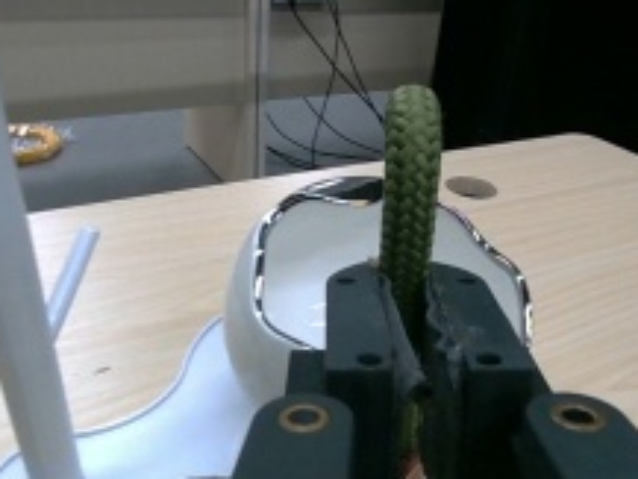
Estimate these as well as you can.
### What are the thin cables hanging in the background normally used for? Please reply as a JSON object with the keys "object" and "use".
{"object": "cables", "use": "carrying electrical power or data between devices"}

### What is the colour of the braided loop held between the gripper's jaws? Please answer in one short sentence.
The braided loop is green.

### Need depth of the green braided key strap at [410, 189] from the camera. Reply in plain English.
Maybe 0.10 m.

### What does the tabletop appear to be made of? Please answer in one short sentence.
The tabletop appears to be made of light wood or a wood-effect laminate.

